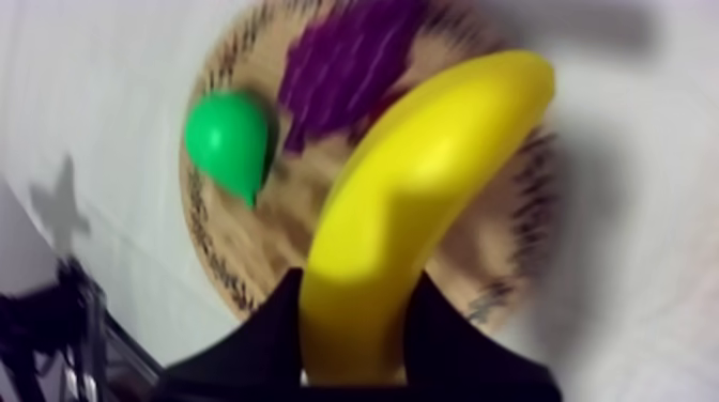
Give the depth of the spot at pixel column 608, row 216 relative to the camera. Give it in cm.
23.7 centimetres
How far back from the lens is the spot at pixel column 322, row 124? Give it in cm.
24.8 centimetres
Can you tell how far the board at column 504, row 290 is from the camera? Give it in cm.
26.1 centimetres
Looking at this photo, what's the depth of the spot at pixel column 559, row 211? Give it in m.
0.249 metres
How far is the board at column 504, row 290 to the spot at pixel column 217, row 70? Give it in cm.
27.5 centimetres
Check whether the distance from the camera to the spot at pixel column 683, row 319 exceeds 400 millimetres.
No
